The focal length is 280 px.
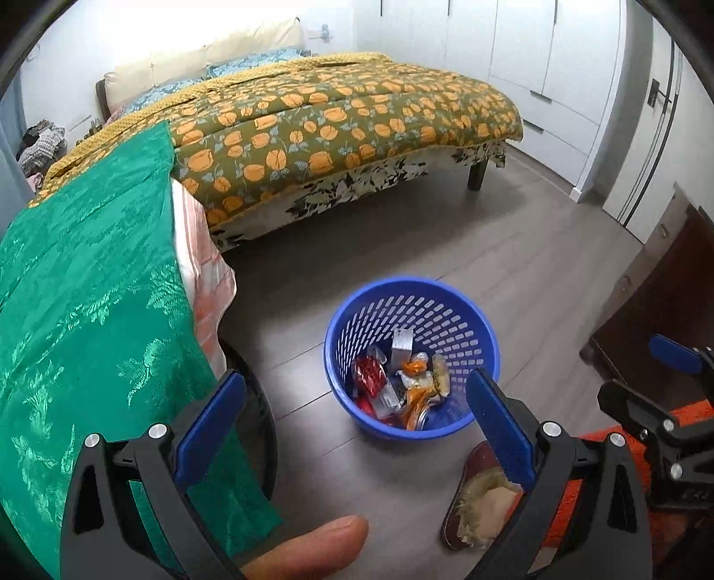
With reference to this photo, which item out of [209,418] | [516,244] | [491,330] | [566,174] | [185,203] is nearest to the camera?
[209,418]

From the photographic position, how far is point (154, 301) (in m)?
0.134

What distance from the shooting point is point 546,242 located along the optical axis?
0.892 metres

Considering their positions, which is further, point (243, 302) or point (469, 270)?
point (469, 270)

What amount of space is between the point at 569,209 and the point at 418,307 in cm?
127.9

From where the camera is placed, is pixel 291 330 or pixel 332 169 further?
pixel 291 330

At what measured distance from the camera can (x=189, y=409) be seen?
7.6cm

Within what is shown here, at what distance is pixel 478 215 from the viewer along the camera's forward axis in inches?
37.85

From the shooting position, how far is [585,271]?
2.656ft

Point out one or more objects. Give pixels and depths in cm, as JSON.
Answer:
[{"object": "trash-filled blue basket", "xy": [413, 308], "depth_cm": 48.1}]

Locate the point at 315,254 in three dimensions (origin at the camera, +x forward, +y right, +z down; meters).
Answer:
(0.819, -0.125, -0.134)

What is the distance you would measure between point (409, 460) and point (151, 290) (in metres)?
0.547

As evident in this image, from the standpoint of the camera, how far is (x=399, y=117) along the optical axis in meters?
0.540

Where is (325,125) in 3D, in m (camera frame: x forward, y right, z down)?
(0.484, -0.064, -0.359)

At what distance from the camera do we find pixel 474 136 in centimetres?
67.4

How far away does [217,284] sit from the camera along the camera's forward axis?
43.2 centimetres

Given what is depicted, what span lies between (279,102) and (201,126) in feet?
0.575

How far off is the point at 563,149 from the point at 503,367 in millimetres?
1361
